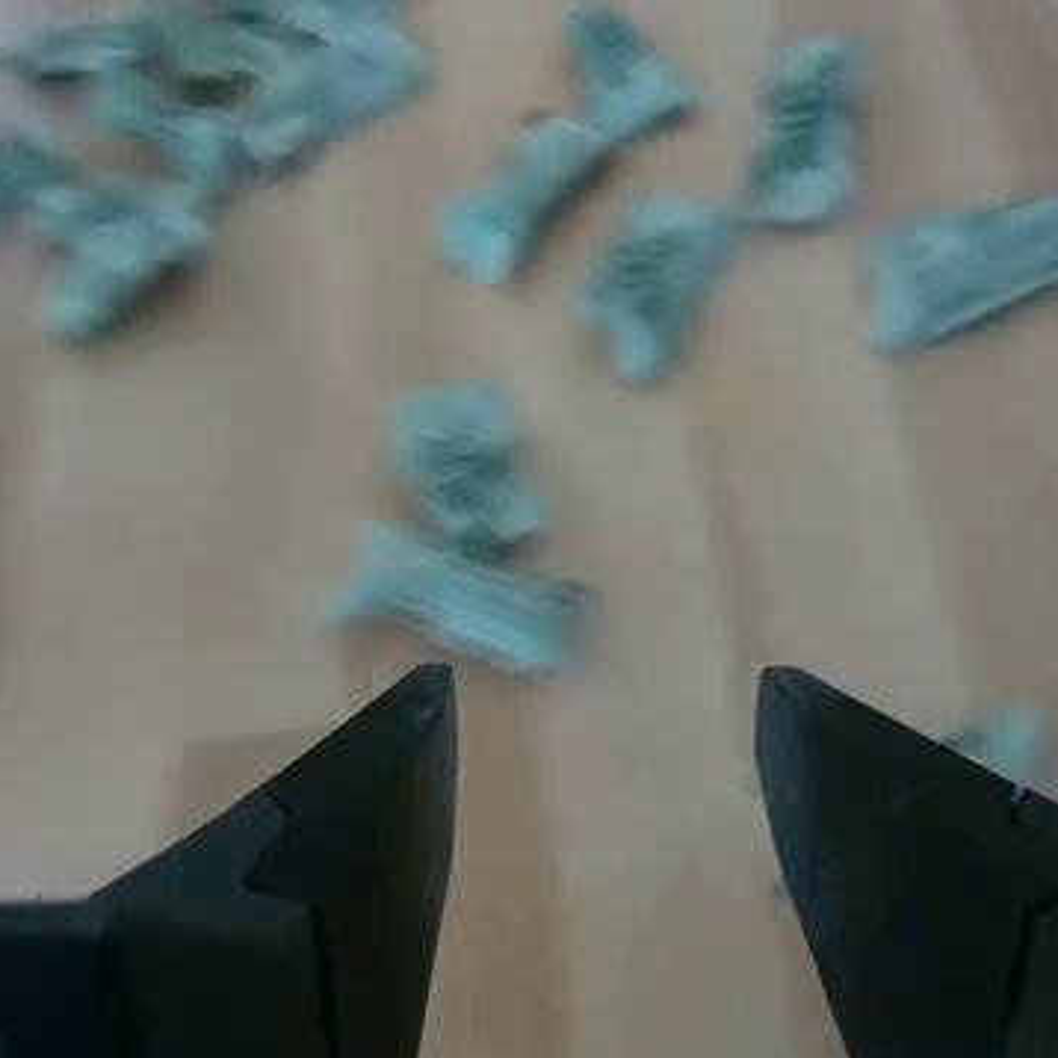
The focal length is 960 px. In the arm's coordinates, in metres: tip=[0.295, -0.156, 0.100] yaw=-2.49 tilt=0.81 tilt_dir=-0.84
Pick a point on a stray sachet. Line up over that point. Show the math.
Stray sachet: pixel (970, 261)
Spot straight below the gripper: (613, 845)
Offset right in the image ≈ 0.090 m
Offset up in the image ≈ 0.128 m
Image right, in the arm's axes = (cos(yaw), sin(yaw)) = (cos(-2.49), sin(-2.49)) = (-0.795, -0.606)
Image up, in the arm's axes = (-sin(yaw), cos(yaw)) = (0.606, -0.795)
Move = offset right × image right + offset up × image up = 0.090 × (-0.795, -0.606) + 0.128 × (0.606, -0.795) = (0.006, -0.156) m
New position = tip + move = (0.295, -0.156) + (0.006, -0.156) = (0.301, -0.312) m
Distance to move = √(0.006² + (-0.156)²) = 0.156 m
Lined up before moving (within 0.02 m)? 0.156 ≥ 0.02, so no
